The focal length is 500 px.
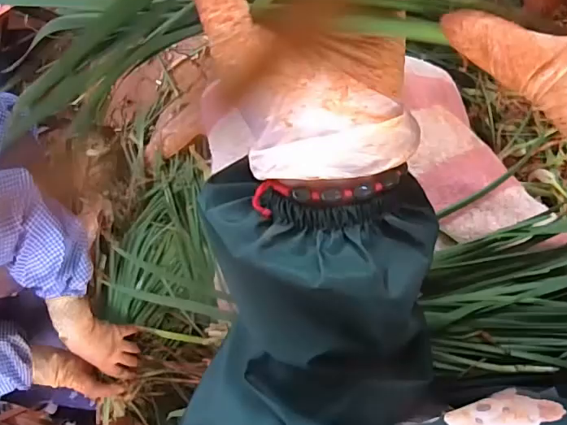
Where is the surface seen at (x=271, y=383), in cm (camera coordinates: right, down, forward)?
(-1.0, 9.5, 26.9)

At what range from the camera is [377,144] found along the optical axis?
19.5 centimetres

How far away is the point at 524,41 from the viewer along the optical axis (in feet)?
0.487

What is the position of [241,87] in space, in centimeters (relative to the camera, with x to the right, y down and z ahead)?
(-1.8, -4.9, 19.2)

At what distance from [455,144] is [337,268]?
0.756 feet

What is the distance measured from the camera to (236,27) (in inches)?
7.19

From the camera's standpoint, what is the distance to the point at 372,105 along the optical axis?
19.8 cm

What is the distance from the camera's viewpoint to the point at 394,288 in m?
0.205

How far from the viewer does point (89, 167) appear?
1100 mm

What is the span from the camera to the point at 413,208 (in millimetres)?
222

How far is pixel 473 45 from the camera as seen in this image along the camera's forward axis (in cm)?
16.5

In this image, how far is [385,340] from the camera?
232mm

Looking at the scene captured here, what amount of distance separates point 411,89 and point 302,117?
0.758ft

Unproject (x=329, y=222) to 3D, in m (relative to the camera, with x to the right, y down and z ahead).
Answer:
(0.019, 0.004, 0.209)
